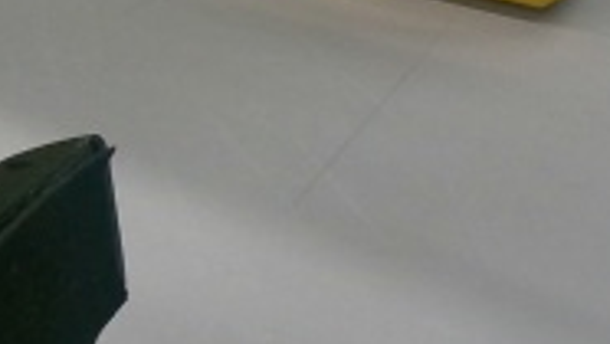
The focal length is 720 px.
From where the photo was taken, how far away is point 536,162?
21.4 centimetres

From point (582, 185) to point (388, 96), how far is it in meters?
0.073

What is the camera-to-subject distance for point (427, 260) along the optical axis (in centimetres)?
18.8

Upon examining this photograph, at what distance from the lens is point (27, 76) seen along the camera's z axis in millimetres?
267

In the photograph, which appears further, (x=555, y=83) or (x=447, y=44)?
(x=447, y=44)

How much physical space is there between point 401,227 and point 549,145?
59 millimetres

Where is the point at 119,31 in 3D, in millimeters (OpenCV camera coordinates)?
(-70, -55, 287)

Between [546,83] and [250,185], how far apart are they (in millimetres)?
111

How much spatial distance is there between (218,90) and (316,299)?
10.0cm

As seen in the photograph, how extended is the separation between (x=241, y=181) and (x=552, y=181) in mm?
93

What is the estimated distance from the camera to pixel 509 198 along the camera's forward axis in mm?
203

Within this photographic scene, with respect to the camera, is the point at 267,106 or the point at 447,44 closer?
the point at 267,106

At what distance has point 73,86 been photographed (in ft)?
0.855

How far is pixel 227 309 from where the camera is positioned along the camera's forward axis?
0.183m

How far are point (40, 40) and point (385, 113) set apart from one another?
13.9cm

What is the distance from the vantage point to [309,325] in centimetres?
17.7

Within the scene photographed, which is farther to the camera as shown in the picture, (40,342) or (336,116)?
(336,116)

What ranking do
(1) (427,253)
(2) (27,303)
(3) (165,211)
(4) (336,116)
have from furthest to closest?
(4) (336,116) > (3) (165,211) > (1) (427,253) > (2) (27,303)

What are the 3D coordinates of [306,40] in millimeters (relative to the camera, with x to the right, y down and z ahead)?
(1, -50, 275)

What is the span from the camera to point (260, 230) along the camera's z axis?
0.202m

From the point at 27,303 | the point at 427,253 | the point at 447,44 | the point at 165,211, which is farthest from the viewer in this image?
the point at 447,44

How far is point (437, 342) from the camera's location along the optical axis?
0.555ft

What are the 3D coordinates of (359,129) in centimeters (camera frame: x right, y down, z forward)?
(1.8, -1.4, 23.2)
